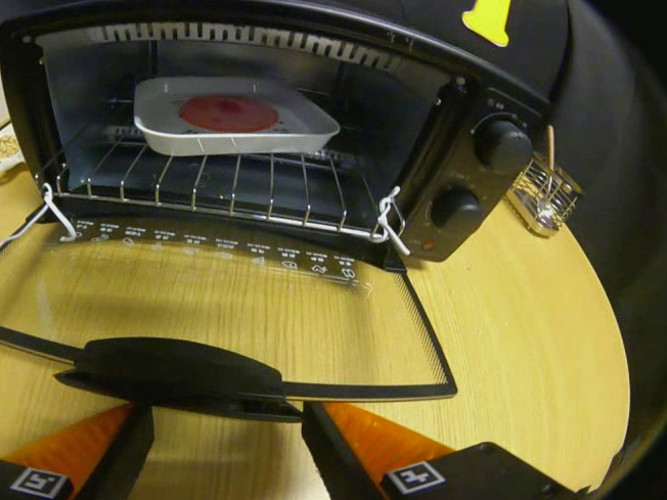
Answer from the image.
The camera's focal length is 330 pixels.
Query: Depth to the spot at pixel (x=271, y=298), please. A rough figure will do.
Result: Maybe 22 cm.
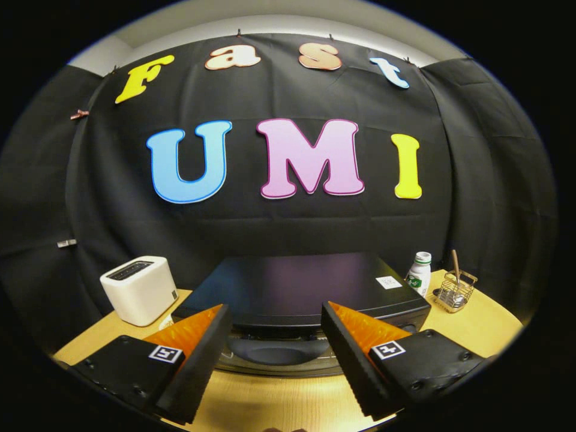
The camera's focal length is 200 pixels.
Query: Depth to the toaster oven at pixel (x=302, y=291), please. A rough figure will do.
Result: Maybe 25 cm.
